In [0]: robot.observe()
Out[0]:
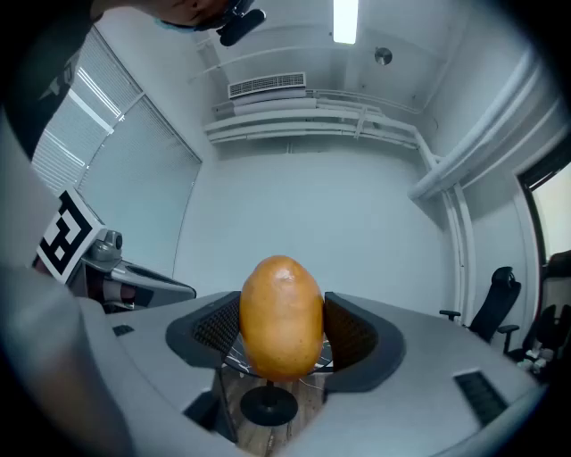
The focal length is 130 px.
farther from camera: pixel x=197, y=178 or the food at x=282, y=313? pixel x=197, y=178
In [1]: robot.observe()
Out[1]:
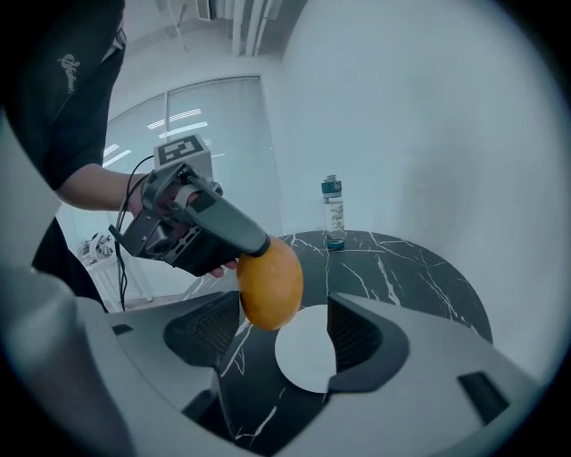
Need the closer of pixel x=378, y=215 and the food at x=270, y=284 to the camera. the food at x=270, y=284
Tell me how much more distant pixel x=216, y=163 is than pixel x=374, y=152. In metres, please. 0.69 m
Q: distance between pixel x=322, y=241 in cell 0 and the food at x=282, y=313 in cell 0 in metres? 1.35 m
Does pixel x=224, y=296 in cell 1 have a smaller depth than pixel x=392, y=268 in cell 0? yes
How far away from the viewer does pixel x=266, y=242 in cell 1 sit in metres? 0.12 m
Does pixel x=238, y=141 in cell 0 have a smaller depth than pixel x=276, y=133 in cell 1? no
